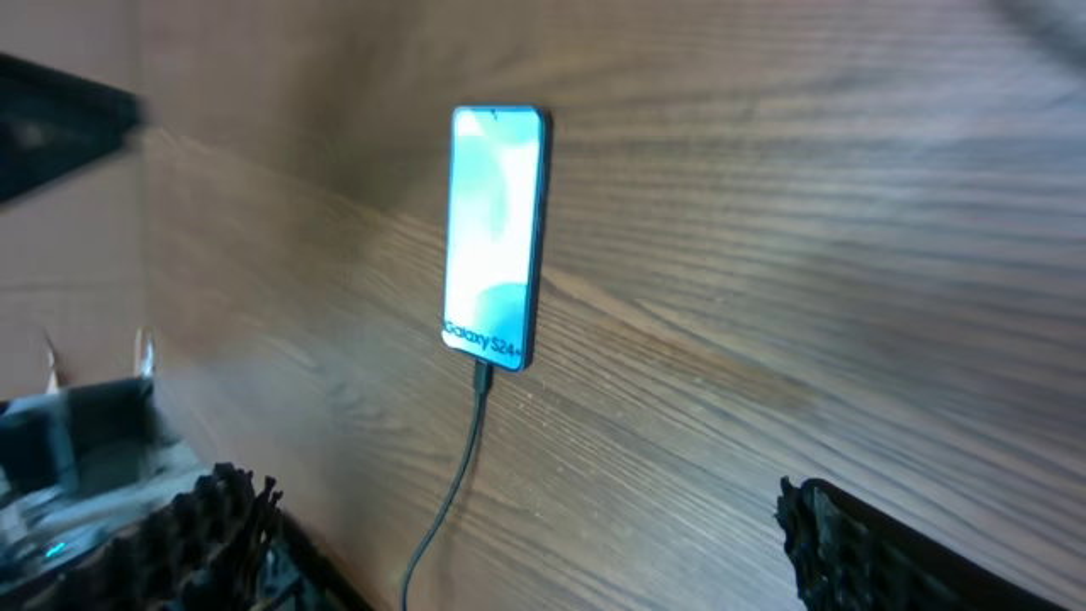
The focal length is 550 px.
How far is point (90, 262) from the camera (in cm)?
74.3
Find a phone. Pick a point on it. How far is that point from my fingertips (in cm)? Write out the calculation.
Where the fingertips would meet: pixel (537, 504), depth ~ 9.5 cm
Phone: pixel (499, 133), depth ~ 32.8 cm
Forward = object depth - fingertip depth = 32.8 - 9.5 = 23.3 cm
Right of the fingertips ~ -2.3 cm
Down from the fingertips ~ -13.5 cm
Total distance = sqrt(forward**2 + right**2 + down**2) = sqrt(23.3**2 + (-2.3)**2 + (-13.5)**2) = 27.0 cm
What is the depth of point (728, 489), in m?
0.274
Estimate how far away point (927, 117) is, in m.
0.206
